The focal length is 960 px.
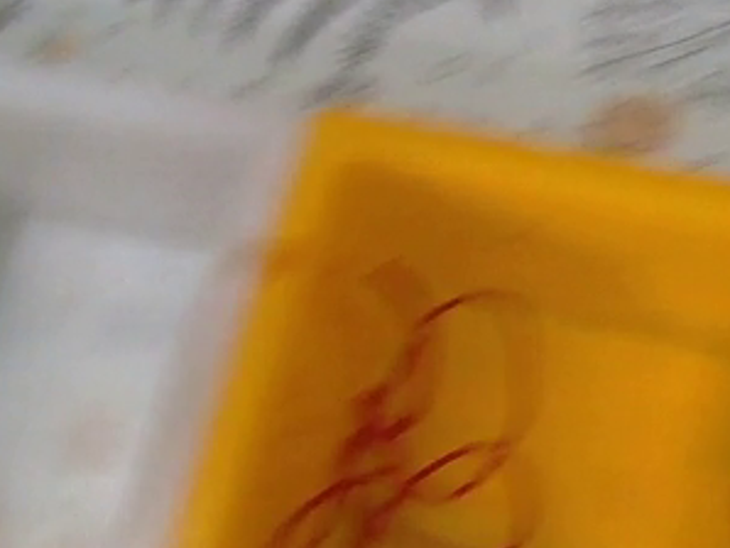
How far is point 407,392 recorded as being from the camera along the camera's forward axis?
0.251m

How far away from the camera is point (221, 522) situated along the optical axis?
17.1 cm

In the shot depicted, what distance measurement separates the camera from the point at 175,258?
27.8cm

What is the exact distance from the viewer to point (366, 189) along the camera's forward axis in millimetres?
196

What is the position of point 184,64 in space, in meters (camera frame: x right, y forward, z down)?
(-0.057, 0.306, -0.065)

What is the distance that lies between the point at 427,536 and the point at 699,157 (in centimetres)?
12.5

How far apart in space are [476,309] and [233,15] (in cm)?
12.7

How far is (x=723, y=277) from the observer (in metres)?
0.216

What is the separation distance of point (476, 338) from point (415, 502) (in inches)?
1.82

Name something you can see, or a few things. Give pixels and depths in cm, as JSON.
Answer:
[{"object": "yellow bin", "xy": [616, 179], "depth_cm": 19.0}]

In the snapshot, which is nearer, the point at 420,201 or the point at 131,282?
the point at 420,201

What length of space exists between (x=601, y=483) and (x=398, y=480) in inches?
1.98

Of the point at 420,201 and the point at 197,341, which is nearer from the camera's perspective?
the point at 420,201

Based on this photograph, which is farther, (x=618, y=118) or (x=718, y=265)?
(x=618, y=118)

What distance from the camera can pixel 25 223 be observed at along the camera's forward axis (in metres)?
0.286

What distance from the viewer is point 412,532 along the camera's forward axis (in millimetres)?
237

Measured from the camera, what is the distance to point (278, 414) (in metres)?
0.182

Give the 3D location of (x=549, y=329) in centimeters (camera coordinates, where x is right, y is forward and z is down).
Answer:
(4.8, 25.1, 1.5)
